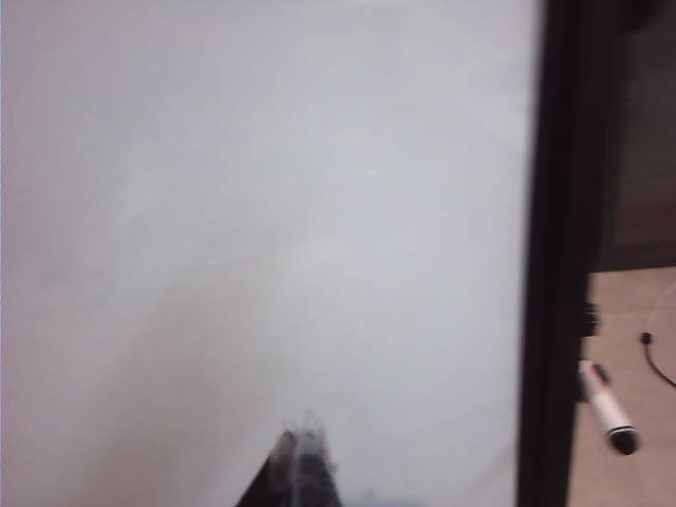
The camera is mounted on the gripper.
Prompt: Say the depth of the spot at pixel (34,238). A rough figure will do. Spell it out.
Response: three hundred twenty-two millimetres

Prompt: Find out if the spot at pixel (641,242) is farther than 1300 millimetres from the camera
Answer yes or no.
Response: yes

Prompt: Check whether the distance from the camera to the spot at pixel (10,231) is below 200 millimetres. Answer yes or no.
Response: no

Prompt: How far is the spot at pixel (189,54) from me, looking through this camera? A rough figure will do. Spell it out.
Response: two hundred sixty-six millimetres

Prompt: Could you check if the spot at pixel (121,362) is closer to the camera than 800 millimetres? Answer yes or no.
Response: yes

Prompt: What's the depth of the spot at pixel (420,195) in this frame? A rough figure will do. Spell it out.
Response: two hundred ninety millimetres

